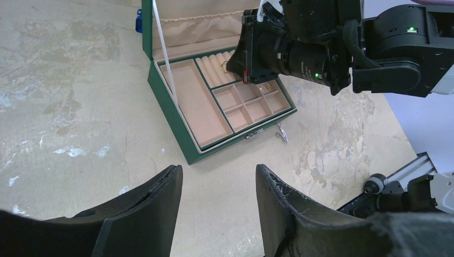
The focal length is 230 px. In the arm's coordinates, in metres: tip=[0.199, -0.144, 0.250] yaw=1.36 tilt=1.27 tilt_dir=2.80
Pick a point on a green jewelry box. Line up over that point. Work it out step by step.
Green jewelry box: pixel (227, 109)
Where the gripper would land: (164, 204)
Error right in the picture ≈ 0.080 m
Error up in the picture ≈ 0.154 m
Picture right, in the arm's axes = (cos(yaw), sin(yaw)) = (cos(1.36), sin(1.36)) = (0.209, 0.978)
Picture up, in the arm's axes = (-sin(yaw), cos(yaw)) = (-0.978, 0.209)
Move = error right × picture right + error up × picture up = 0.080 × (0.209, 0.978) + 0.154 × (-0.978, 0.209) = (-0.134, 0.110) m
Goal = tip + move = (0.199, -0.144) + (-0.134, 0.110) = (0.065, -0.034) m
Length of the move = √((-0.134)² + 0.110²) = 0.173 m
Lined up before moving (within 0.02 m)? 0.173 ≥ 0.02, so no
